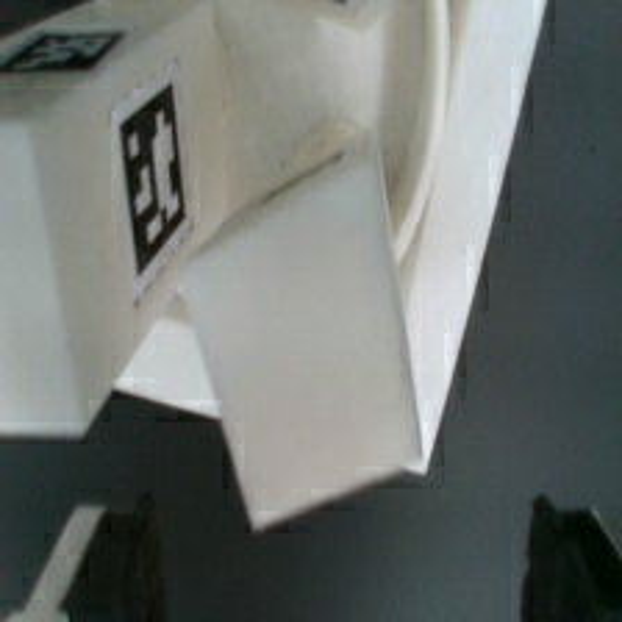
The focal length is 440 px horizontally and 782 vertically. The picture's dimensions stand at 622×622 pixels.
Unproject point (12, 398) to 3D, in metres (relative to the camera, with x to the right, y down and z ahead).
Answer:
(-0.057, 0.010, 0.083)

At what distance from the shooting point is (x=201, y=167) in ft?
0.417

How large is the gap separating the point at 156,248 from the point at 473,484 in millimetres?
162

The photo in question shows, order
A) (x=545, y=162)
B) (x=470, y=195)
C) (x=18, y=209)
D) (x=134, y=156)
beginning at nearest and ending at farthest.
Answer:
(x=18, y=209) < (x=134, y=156) < (x=470, y=195) < (x=545, y=162)

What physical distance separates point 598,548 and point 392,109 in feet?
0.320

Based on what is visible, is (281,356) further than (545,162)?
No

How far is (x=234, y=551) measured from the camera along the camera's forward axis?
0.223 m

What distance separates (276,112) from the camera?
14.9 cm

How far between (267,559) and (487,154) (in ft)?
0.510

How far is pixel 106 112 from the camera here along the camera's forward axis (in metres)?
0.086

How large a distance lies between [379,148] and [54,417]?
0.355 ft

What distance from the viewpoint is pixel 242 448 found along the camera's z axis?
3.36 inches

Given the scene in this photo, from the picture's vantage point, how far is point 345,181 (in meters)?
0.071

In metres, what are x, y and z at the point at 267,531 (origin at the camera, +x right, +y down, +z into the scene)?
(-0.024, 0.064, 0.220)

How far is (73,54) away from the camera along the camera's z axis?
0.302 ft

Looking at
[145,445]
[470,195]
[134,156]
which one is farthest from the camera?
[145,445]

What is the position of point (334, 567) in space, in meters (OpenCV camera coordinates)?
(0.010, 0.076, 0.226)

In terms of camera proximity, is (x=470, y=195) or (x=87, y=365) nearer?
(x=87, y=365)

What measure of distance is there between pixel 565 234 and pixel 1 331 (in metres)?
0.181

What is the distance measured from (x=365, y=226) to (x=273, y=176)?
0.282 feet

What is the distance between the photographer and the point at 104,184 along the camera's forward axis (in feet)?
0.286

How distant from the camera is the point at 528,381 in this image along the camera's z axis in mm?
192

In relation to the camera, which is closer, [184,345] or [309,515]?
[184,345]
